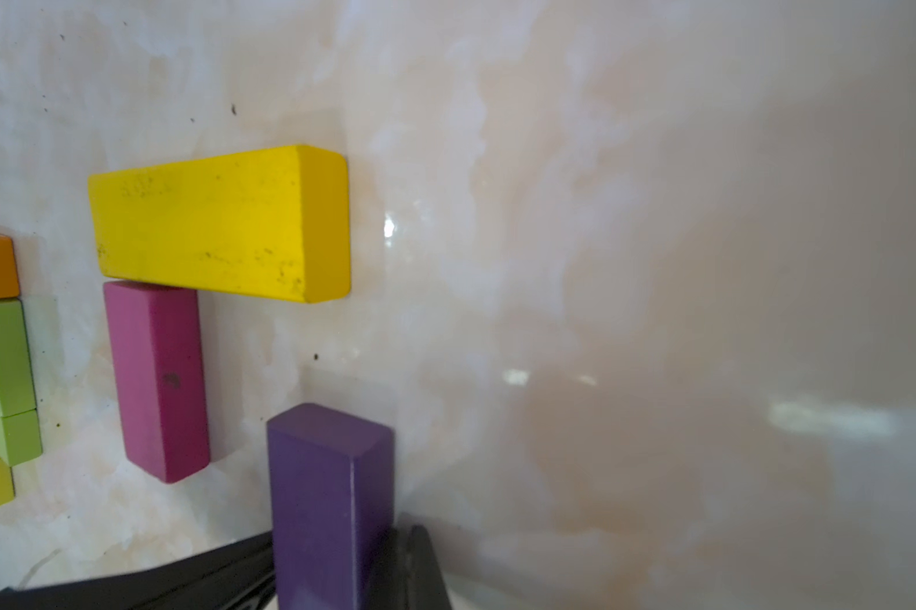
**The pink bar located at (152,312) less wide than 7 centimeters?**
yes

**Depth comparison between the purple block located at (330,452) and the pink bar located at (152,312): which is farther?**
the pink bar

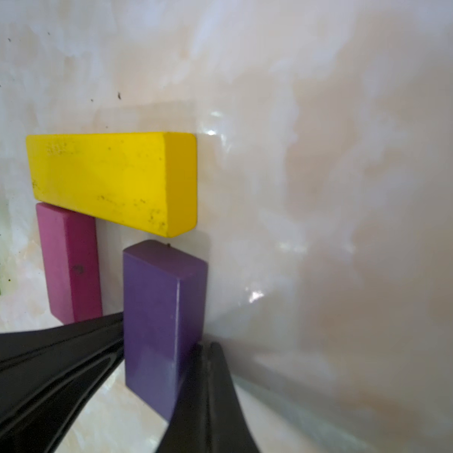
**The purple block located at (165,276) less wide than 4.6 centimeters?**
yes

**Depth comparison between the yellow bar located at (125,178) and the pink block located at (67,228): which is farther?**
the pink block

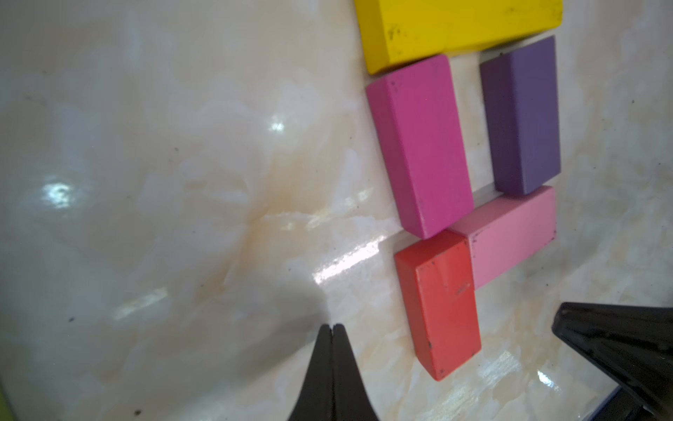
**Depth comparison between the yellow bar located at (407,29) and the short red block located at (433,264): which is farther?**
the short red block

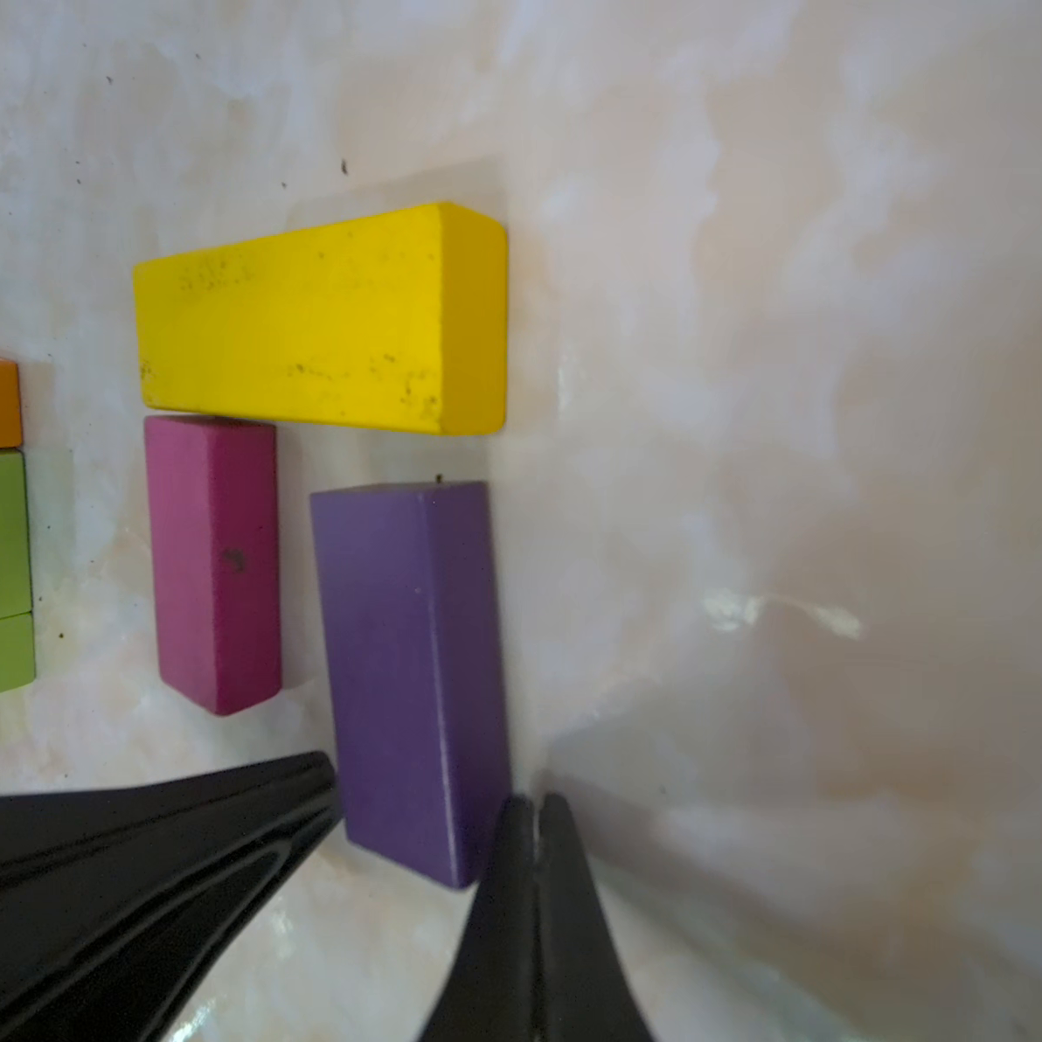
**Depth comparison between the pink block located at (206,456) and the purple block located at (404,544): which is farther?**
the pink block

